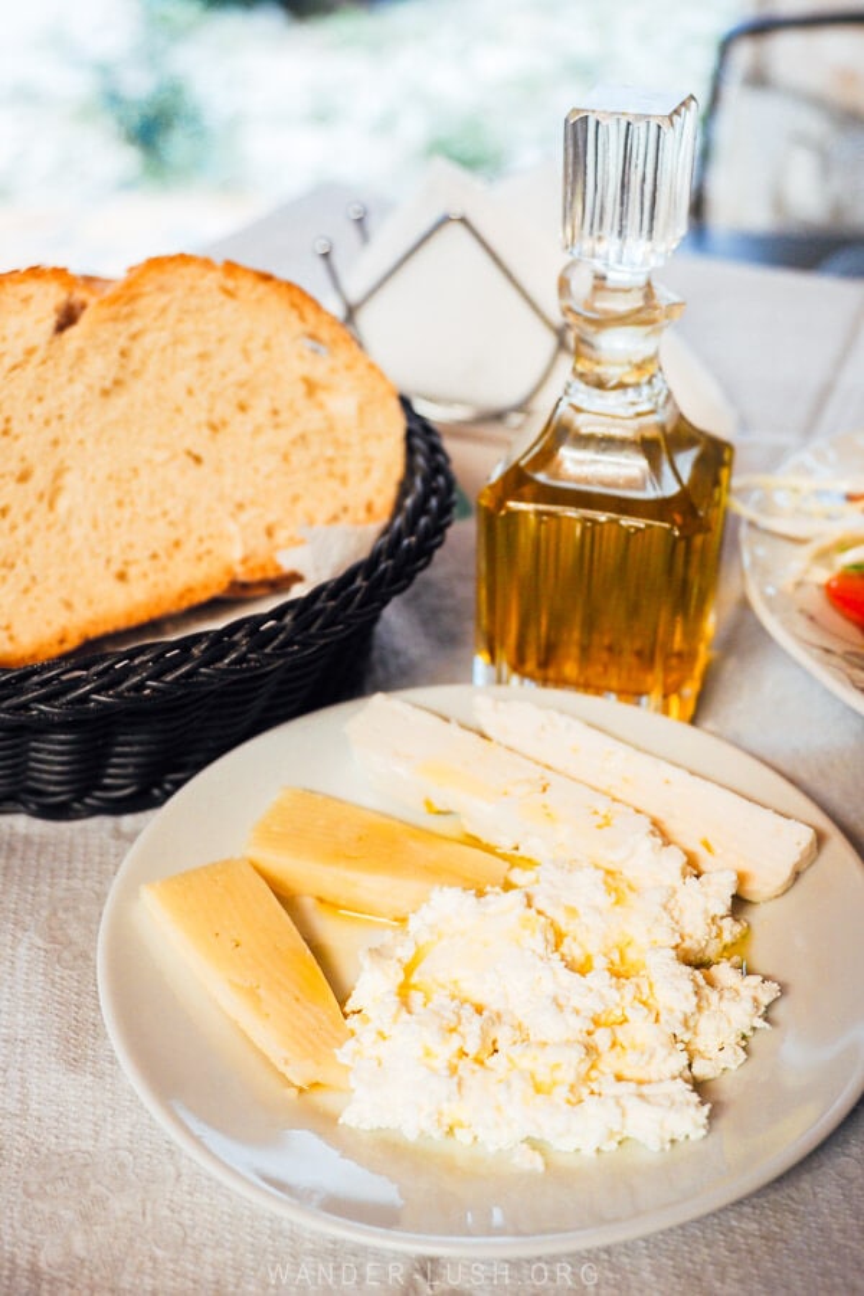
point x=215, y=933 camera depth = 46.9cm
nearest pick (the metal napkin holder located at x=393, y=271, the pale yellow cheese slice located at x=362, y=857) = the pale yellow cheese slice
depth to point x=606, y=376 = 53.8cm
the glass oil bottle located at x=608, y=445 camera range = 53.8cm
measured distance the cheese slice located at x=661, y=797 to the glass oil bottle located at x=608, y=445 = 10.0cm
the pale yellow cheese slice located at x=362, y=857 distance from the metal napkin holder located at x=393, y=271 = 29.0cm
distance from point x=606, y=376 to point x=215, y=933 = 18.9cm
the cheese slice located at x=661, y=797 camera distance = 50.8cm
